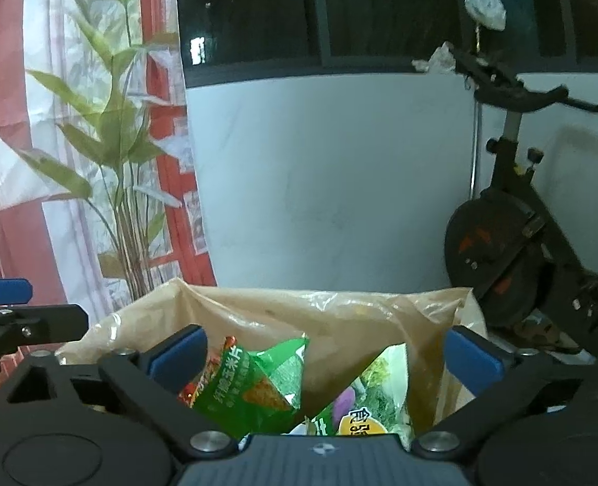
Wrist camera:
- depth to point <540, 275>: 43 inches
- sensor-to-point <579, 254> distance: 44 inches
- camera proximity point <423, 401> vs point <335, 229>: point <423, 401>
